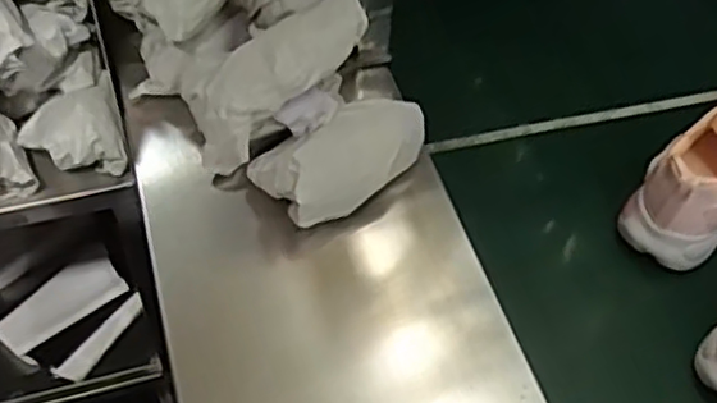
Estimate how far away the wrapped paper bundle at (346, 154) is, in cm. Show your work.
Endpoints: (271, 197), (419, 106)
Real size ≈ 13.8 cm
Apparent size = √((419 − 271)² + (197 − 106)²) = 174 px
Focal length ≈ 810 px
Distance from the camera = focal length × real size / apparent size = 810 × 13.8 / 174 = 64.2 cm
